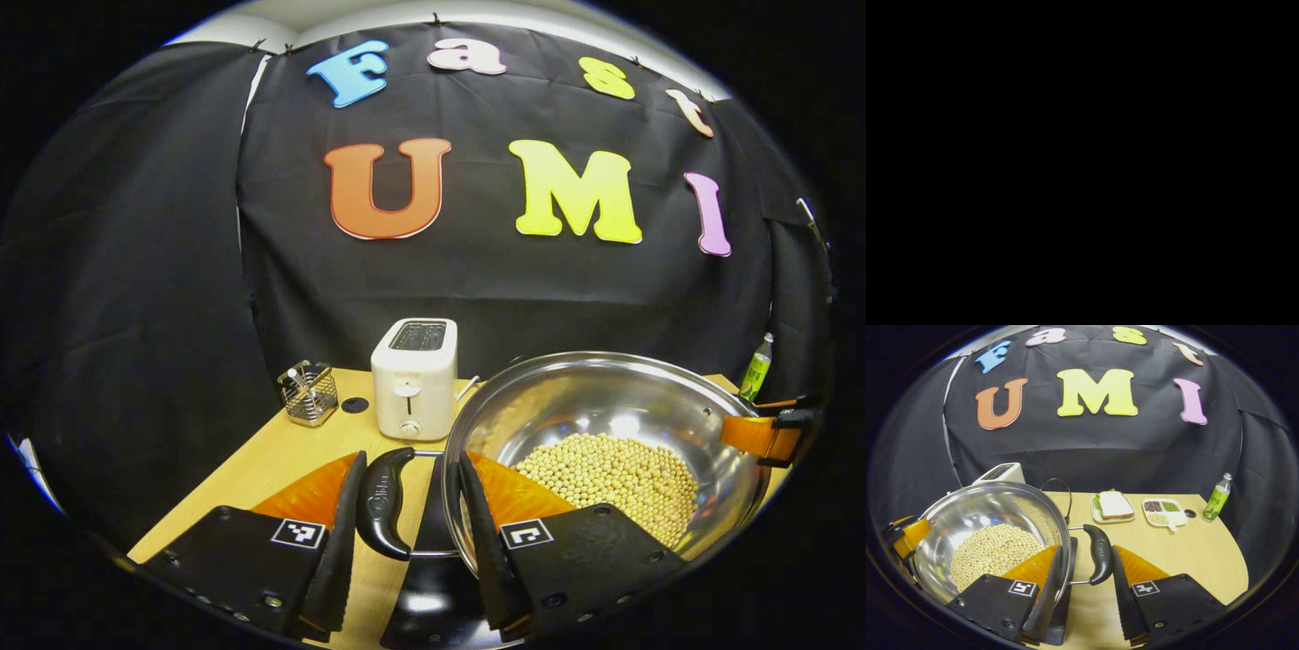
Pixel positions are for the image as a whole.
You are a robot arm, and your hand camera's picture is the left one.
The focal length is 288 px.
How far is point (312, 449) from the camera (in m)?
0.384
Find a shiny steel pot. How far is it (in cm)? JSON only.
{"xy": [612, 406], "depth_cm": 20.5}
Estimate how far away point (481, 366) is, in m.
0.685
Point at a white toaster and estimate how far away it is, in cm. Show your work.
Location: (415, 378)
Endpoints: (373, 379), (456, 379)
Size in pixels = 456 - 373 = 83 px
True size ≈ 11.4 cm
Distance from the camera = focal length × true size / size in pixels = 288 × 11.4 / 83 = 39.6 cm
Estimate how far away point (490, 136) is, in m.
0.543
